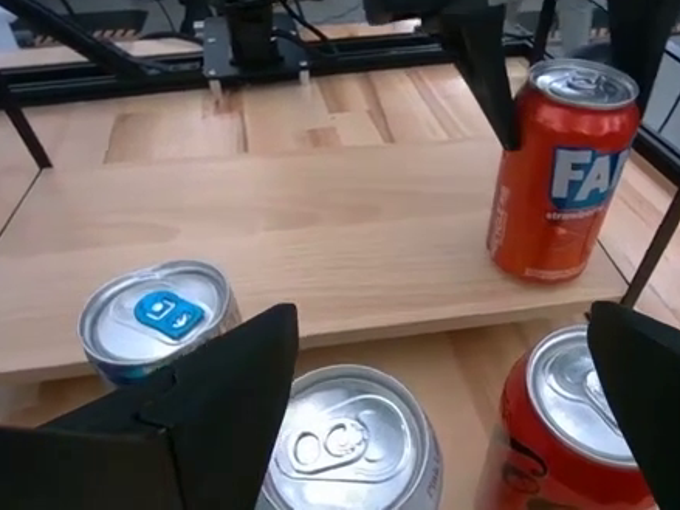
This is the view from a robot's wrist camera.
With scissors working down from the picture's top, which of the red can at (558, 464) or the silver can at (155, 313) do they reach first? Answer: the silver can
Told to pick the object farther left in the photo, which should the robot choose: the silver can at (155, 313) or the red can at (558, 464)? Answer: the silver can
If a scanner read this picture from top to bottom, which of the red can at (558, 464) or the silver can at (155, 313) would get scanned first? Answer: the silver can
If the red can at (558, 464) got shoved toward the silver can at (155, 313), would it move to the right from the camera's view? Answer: no
